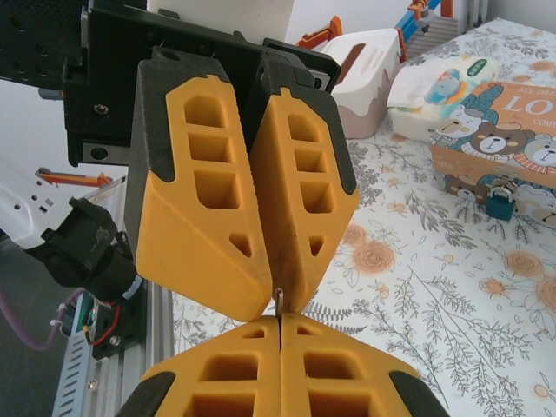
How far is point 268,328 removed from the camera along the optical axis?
8.2cm

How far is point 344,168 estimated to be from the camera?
0.109m

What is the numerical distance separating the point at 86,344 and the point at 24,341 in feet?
0.353

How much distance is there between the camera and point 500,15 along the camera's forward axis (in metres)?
0.688

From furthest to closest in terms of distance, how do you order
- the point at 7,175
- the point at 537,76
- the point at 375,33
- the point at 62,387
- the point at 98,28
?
the point at 375,33 > the point at 537,76 > the point at 62,387 > the point at 7,175 > the point at 98,28

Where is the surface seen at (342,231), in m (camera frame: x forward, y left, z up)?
(0.098, -0.018, -0.007)

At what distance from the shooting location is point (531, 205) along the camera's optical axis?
33.9 cm

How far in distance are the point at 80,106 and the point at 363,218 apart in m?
0.367

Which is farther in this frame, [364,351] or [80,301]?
[80,301]

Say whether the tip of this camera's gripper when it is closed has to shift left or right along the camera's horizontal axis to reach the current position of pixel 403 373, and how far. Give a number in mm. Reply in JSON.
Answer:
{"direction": "right", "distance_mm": 23}

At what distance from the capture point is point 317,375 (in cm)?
7.4

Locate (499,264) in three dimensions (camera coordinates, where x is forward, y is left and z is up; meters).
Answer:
(0.336, -0.218, -0.056)

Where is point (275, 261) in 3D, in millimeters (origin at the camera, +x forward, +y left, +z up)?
(102, 1, -16)

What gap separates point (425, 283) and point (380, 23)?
55.4 centimetres

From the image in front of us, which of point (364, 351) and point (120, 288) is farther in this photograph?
point (120, 288)

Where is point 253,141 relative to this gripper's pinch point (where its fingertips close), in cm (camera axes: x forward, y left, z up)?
(2.7, 1.0, 5.8)

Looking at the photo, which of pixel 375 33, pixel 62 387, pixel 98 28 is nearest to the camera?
pixel 98 28

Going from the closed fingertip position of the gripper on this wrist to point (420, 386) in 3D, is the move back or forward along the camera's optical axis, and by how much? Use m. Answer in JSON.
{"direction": "back", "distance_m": 0.034}

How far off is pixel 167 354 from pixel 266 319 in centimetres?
36.5

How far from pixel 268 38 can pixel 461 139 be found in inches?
11.73

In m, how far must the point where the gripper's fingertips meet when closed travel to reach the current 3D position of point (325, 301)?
0.294

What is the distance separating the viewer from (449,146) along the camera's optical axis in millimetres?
365

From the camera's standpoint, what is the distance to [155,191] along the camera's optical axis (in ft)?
0.251

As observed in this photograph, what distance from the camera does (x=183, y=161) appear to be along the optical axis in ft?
0.271

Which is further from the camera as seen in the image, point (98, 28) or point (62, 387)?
point (62, 387)

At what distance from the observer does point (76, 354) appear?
442 millimetres

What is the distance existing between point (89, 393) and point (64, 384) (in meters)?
0.049
